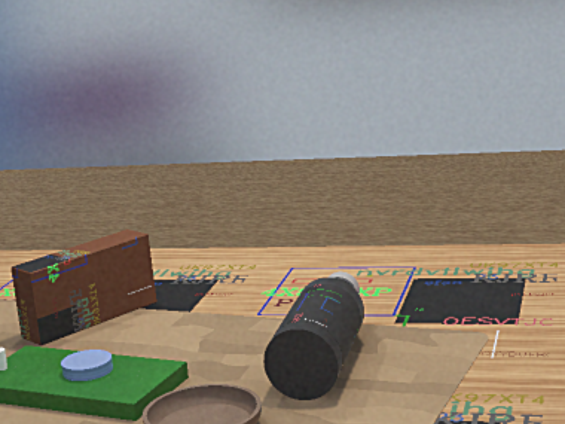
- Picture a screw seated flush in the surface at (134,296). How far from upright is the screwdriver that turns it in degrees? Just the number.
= 90
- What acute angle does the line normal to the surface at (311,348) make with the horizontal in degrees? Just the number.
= 0
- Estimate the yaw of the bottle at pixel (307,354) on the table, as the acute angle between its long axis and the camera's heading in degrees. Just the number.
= 15
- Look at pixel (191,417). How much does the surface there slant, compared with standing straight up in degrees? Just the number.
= 90
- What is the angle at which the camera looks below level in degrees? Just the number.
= 15
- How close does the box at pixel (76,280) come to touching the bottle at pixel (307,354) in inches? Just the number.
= 7
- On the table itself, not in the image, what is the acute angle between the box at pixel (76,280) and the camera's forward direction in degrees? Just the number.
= 48
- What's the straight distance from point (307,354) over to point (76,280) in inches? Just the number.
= 11
